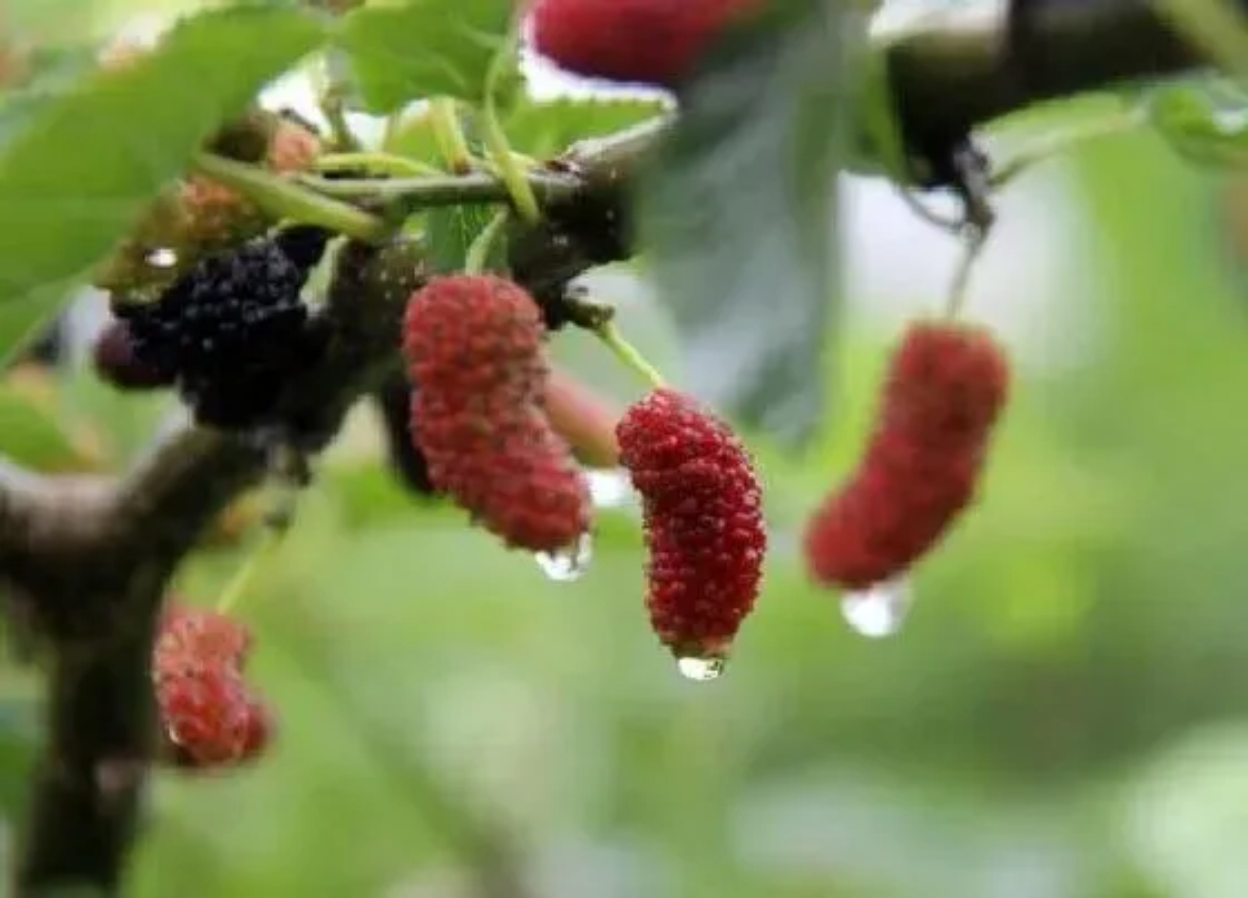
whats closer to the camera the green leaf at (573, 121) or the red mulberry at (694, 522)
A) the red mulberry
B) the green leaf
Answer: A) the red mulberry
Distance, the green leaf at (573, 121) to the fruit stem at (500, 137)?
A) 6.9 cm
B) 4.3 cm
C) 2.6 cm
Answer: B) 4.3 cm
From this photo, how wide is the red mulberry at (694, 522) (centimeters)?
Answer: 1.0 cm.
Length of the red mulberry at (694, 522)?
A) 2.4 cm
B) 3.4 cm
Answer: A) 2.4 cm
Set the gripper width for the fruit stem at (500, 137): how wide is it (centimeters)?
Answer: 0.2 cm.
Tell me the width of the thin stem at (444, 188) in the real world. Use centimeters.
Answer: 0.3 cm.
